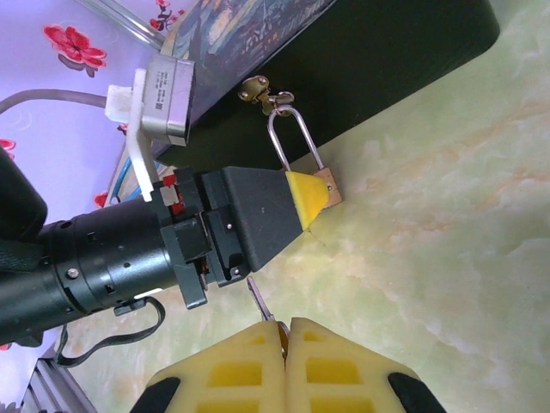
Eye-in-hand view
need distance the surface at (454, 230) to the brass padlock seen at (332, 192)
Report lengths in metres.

0.077 m.

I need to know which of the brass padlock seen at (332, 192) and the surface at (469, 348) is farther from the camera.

The brass padlock seen at (332, 192).

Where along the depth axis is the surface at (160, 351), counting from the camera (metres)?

0.327 m.

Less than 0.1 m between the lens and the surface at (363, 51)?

Nope.

